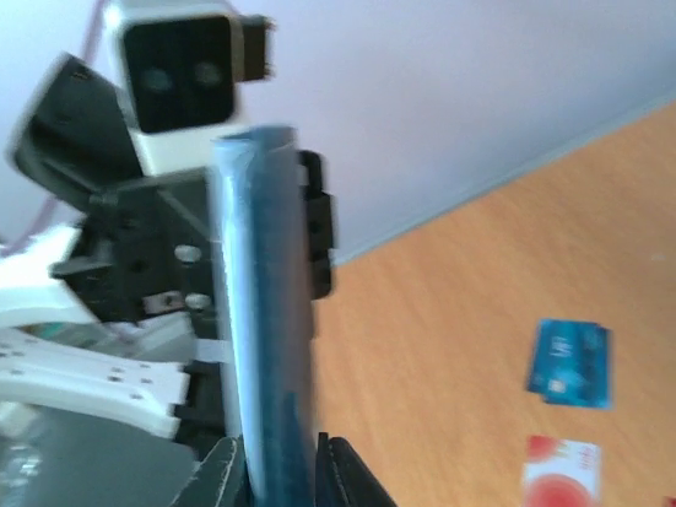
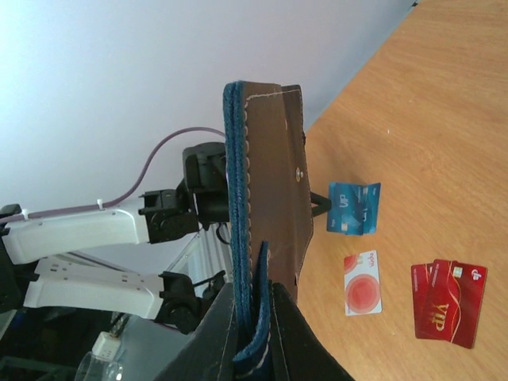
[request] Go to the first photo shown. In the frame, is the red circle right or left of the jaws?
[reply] Right.
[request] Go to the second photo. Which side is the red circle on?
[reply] Right.
